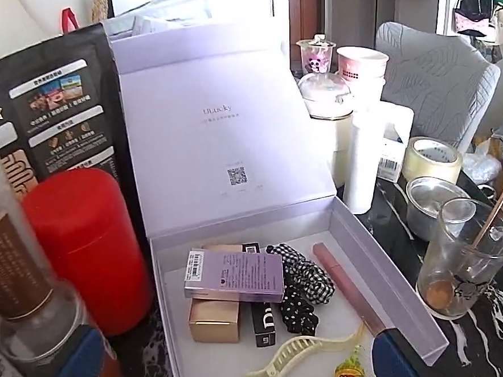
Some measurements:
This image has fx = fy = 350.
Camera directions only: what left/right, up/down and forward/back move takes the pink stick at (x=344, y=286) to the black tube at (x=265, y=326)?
Left: 8.8 centimeters, then down: 2.8 centimeters, then back: 4.5 centimeters.
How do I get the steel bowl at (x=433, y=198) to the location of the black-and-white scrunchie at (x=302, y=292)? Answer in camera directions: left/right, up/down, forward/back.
Left: 21.1 centimeters, then down: 10.9 centimeters, then back: 8.3 centimeters.
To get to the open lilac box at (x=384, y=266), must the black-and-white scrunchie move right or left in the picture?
Right.
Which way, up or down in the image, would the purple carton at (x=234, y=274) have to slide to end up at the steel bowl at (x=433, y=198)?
Up.
